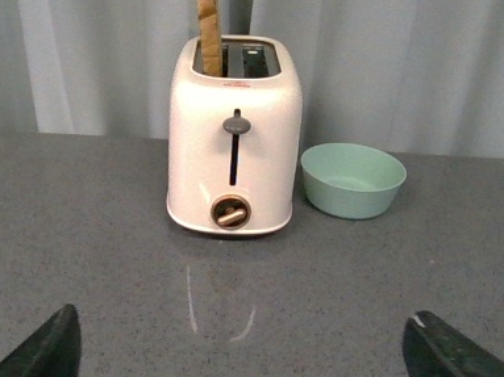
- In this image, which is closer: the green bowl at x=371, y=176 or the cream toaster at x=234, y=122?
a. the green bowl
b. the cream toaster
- b.
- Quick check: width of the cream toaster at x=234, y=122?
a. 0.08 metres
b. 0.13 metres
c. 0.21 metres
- b.
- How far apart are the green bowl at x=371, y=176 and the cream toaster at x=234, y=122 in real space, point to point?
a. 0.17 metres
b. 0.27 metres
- b.
